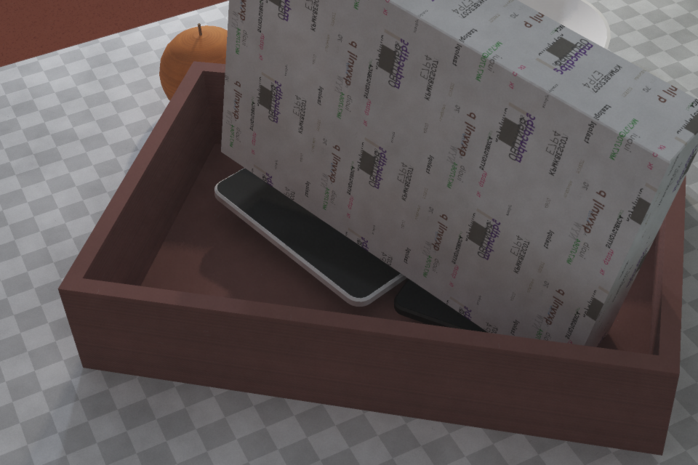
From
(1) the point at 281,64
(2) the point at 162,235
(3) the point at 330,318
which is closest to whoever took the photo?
(3) the point at 330,318

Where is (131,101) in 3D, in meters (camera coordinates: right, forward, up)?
(-0.190, 0.999, 0.115)

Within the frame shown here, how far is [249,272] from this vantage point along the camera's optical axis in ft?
2.705

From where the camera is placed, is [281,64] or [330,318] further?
[281,64]

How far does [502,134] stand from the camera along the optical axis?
641 millimetres

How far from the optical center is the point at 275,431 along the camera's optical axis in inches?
28.34

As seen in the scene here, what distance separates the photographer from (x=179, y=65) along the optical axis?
926mm

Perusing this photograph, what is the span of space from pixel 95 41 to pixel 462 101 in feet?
1.760

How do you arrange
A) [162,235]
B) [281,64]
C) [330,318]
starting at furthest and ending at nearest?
[162,235] > [281,64] > [330,318]

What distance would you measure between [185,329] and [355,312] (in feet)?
0.427

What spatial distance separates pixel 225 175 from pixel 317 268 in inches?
6.22

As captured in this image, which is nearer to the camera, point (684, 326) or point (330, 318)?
point (330, 318)

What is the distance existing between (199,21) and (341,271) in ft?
1.326

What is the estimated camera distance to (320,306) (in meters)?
0.795

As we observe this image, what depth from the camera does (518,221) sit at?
0.672 m

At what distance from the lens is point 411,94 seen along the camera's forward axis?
0.670m

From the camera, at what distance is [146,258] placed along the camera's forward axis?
32.50 inches

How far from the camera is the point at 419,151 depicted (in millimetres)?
693

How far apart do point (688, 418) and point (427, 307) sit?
18.3 centimetres

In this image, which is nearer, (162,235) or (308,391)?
(308,391)

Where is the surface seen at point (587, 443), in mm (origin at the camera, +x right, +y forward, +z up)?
(146, 699, -129)

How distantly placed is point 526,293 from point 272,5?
23.7 centimetres

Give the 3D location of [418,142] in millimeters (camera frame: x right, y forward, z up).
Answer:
(42, 689, 55)
